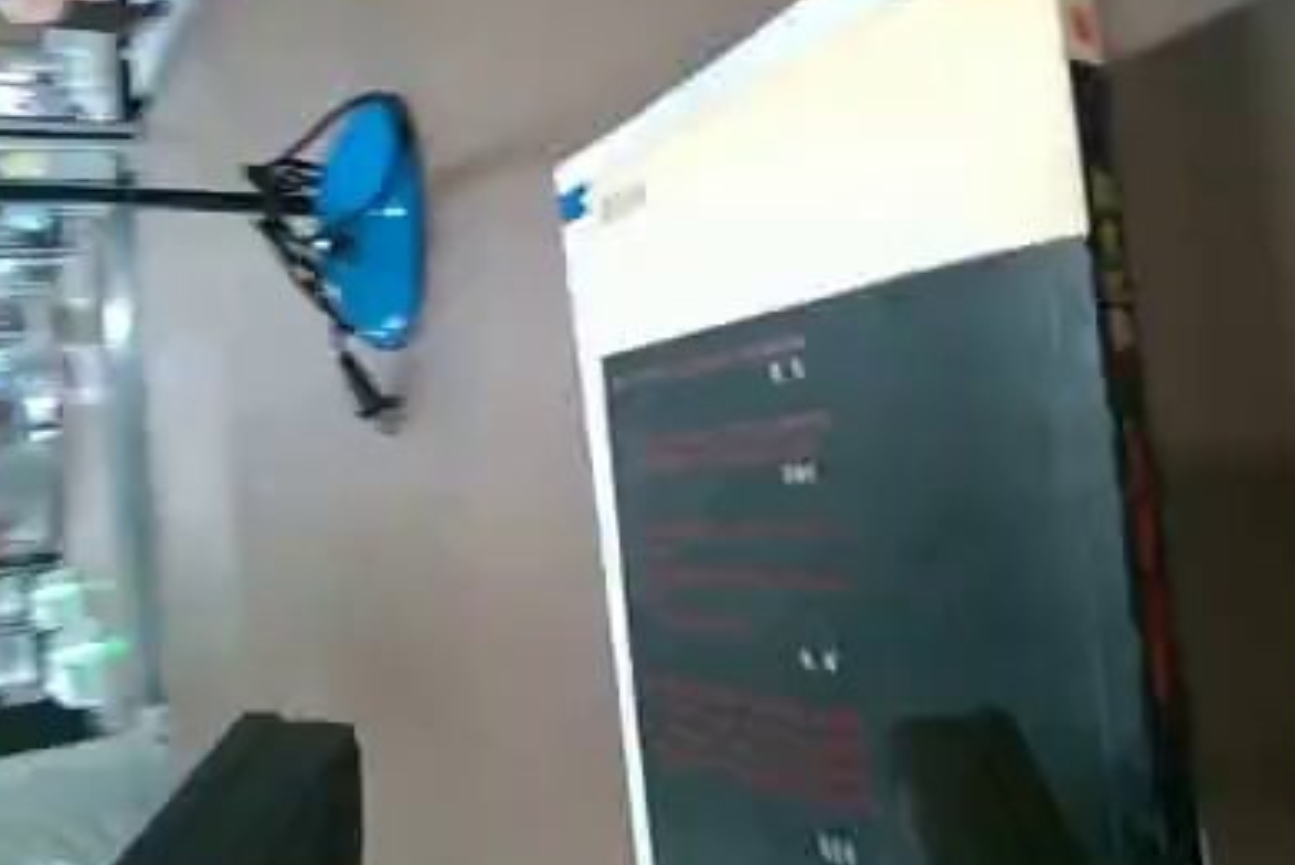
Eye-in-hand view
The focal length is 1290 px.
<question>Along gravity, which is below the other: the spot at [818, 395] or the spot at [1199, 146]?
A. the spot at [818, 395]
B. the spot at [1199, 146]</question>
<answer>B</answer>
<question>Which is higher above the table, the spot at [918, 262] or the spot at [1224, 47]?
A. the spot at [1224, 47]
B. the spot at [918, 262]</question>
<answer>B</answer>
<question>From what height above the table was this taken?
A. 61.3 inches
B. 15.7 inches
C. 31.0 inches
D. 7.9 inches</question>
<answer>D</answer>
